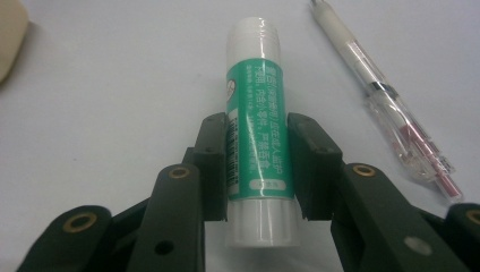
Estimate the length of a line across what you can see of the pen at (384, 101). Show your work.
Actual size ≈ 1.4 cm
Edge pixels: (373, 110), (396, 93)
Apparent size = √((396 − 373)² + (110 − 93)²) = 29 px
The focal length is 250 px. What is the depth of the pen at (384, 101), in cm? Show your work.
Distance from the camera = focal length × actual size / apparent size = 250 × 1.4 / 29 = 12.1 cm
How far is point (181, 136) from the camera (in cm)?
13.5
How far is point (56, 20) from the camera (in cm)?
18.5
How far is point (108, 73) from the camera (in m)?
0.159
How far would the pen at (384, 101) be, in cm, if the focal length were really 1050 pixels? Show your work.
Distance from the camera = focal length × actual size / apparent size = 1050 × 1.4 / 29 = 50.7 cm
